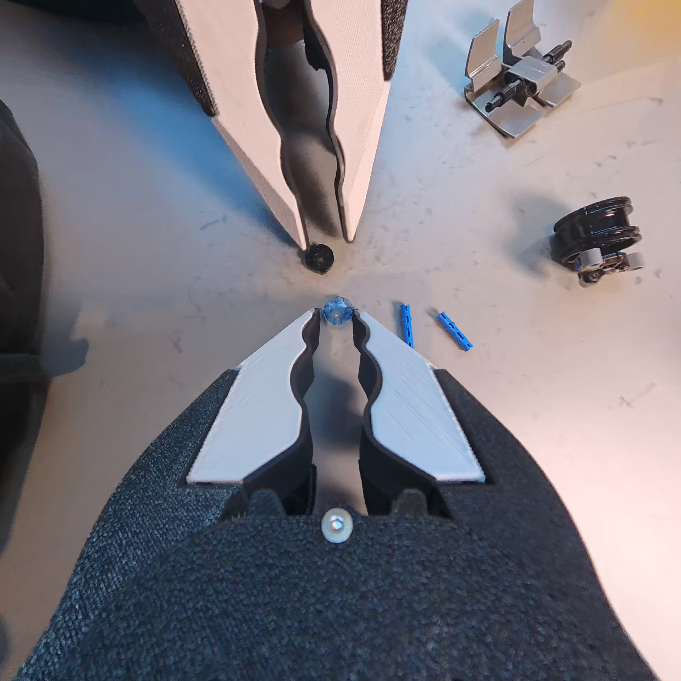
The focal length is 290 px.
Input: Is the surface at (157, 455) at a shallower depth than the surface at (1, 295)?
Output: Yes.
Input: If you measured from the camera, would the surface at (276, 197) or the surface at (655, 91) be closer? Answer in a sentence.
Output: The surface at (276, 197) is the nearer one.
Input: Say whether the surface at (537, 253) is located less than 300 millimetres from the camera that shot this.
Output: Yes.
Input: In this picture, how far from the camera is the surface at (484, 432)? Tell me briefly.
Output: Maybe 73 millimetres.
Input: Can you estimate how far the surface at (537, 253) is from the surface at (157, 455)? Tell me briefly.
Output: Looks like 195 millimetres.
